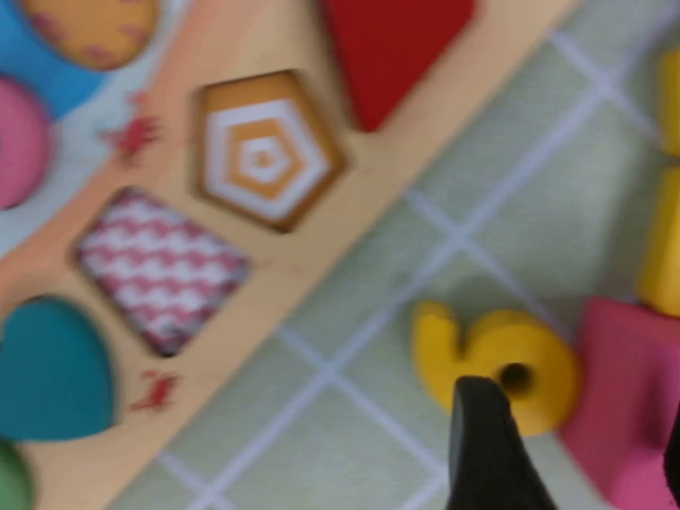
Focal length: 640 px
point (84, 102) depth value: 0.145 m
nearer of point (560, 250) and the pink block @ (627, 404): the pink block @ (627, 404)
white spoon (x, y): not in frame
